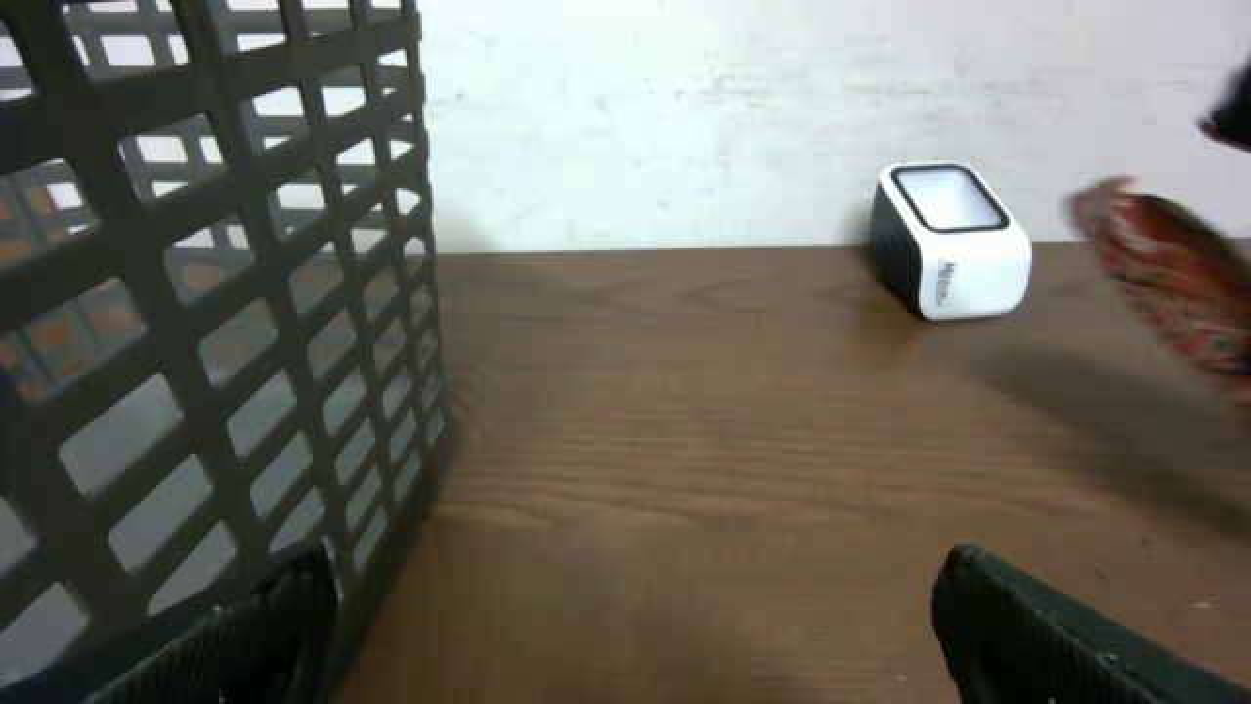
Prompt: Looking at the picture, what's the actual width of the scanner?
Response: About 11.9 cm

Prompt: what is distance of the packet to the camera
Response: About 25.7 cm

